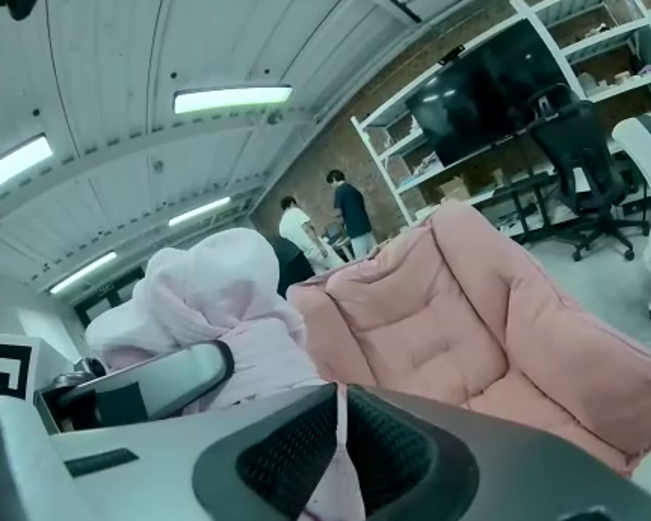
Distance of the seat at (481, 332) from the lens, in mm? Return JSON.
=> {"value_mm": 512}
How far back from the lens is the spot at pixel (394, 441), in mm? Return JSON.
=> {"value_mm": 66}
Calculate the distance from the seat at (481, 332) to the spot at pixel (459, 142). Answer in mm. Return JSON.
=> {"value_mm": 1866}
